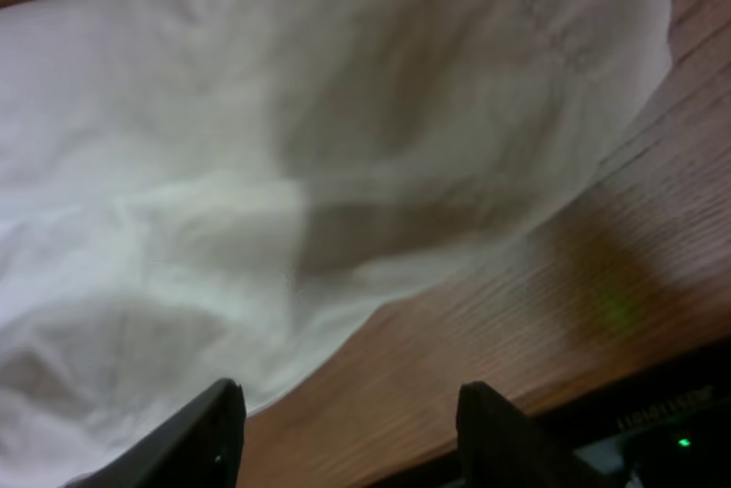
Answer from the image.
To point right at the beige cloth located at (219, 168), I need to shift 2.0 inches left and 1.0 inches up.
